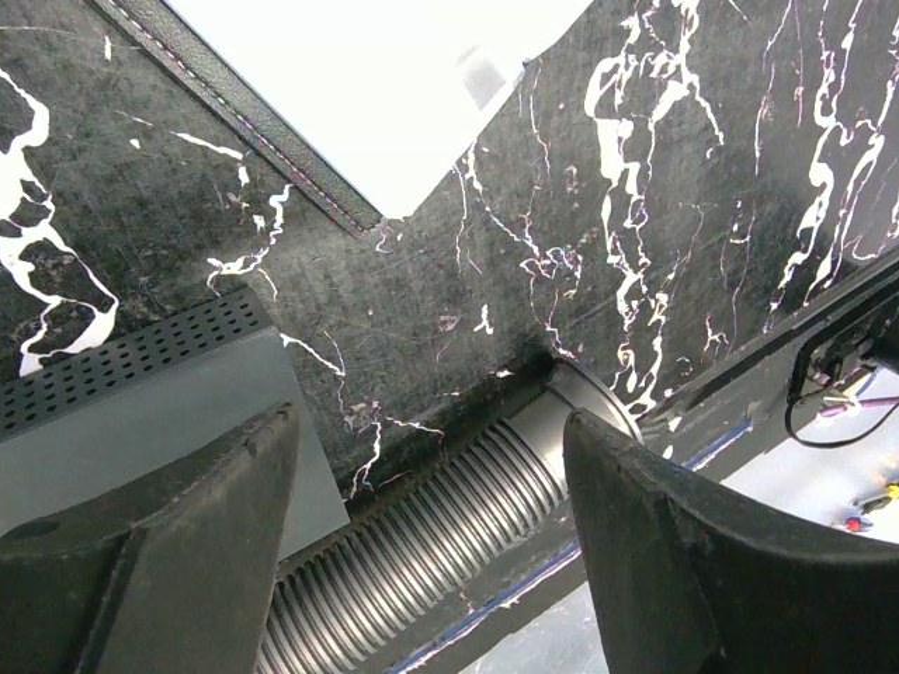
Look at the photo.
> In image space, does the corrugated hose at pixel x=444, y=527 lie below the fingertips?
Yes.
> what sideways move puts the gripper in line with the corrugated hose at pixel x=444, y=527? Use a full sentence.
The left-right offset of the corrugated hose at pixel x=444, y=527 with respect to the end effector is 0.5 centimeters right.
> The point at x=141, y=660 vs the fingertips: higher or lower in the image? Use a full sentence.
The point at x=141, y=660 is lower in the image.
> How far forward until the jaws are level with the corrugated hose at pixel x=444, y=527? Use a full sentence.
The fingertips would draw even with the corrugated hose at pixel x=444, y=527 after a forward move of 1.9 centimeters.
